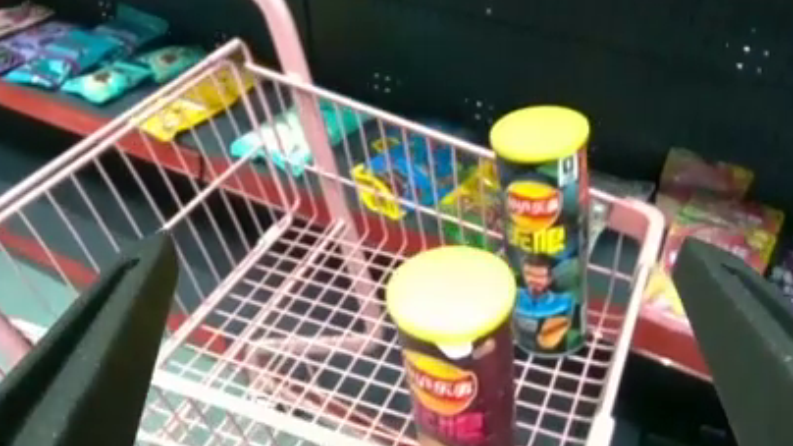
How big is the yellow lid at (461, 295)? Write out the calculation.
True span ≈ 6.7 cm
Endpoints: (385, 295), (515, 295)
Apparent span = 515 − 385 = 130 px
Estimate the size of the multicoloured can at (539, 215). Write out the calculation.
True span ≈ 20.7 cm
Endpoints: (539, 107), (539, 352)
Apparent span = 352 − 107 = 245 px
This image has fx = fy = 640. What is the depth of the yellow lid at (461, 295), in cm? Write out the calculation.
Depth = focal length × true span / apparent span = 640 × 6.7 / 130 = 33.0 cm
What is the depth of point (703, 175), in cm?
89.3
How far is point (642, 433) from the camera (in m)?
1.042
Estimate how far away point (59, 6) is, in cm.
138.6
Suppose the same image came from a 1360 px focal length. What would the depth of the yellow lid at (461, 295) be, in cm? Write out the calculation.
Depth = focal length × true span / apparent span = 1360 × 6.7 / 130 = 70.1 cm
